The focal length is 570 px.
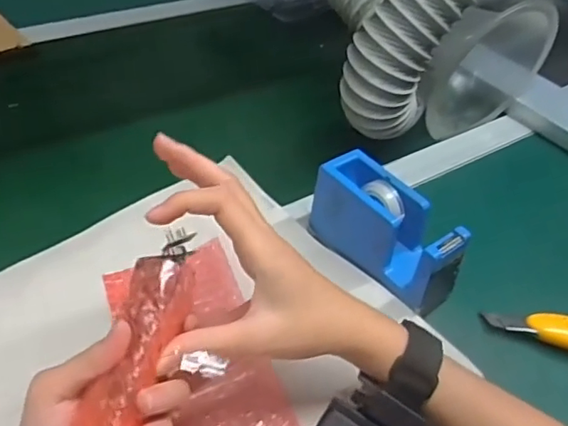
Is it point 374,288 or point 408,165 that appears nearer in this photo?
point 374,288

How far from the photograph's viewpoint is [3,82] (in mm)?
655

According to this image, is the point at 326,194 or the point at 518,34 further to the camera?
the point at 518,34

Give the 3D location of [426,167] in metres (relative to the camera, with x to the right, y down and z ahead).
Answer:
(0.149, -0.047, 0.588)

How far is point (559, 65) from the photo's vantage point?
1052 mm

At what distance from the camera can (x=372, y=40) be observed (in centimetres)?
48.3

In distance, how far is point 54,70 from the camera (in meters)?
0.681

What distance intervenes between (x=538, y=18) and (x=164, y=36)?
45.4cm

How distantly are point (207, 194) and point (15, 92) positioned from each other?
0.442 m

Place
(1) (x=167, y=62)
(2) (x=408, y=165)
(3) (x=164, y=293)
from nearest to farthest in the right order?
(3) (x=164, y=293) → (2) (x=408, y=165) → (1) (x=167, y=62)

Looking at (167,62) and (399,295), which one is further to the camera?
(167,62)

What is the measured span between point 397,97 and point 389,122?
1.24 inches

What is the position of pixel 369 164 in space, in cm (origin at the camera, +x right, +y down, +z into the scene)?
(7.2, -4.1, 47.2)

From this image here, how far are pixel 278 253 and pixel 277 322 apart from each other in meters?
0.038

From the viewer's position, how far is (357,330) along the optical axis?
12.94 inches

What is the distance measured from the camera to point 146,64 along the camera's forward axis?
2.319ft

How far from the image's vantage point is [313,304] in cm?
32.6

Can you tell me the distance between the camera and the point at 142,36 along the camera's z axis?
743mm

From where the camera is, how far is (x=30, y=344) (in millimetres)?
423

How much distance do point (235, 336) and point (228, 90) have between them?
421 mm

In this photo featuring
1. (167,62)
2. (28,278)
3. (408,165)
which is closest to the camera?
(28,278)

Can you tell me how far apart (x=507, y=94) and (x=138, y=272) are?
508 mm

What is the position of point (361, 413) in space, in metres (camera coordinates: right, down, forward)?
(0.043, 0.109, 0.313)
